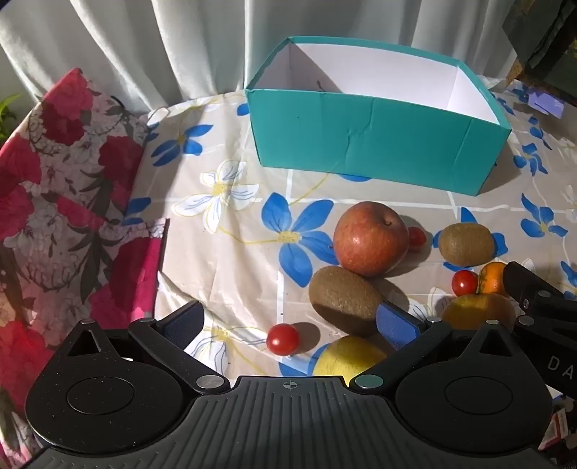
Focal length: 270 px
Q1. distance from camera to the point at (248, 225)? In inches, please. Return JSON.
A1. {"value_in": 11.1}

Q2. Estimate the distance from the camera to the point at (377, 69). In inches, please. Return JSON.
A2. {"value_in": 14.0}

Q3. What's the distance to the point at (196, 257) from the camera position? In inches, please. Return JSON.
A3. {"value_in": 10.6}

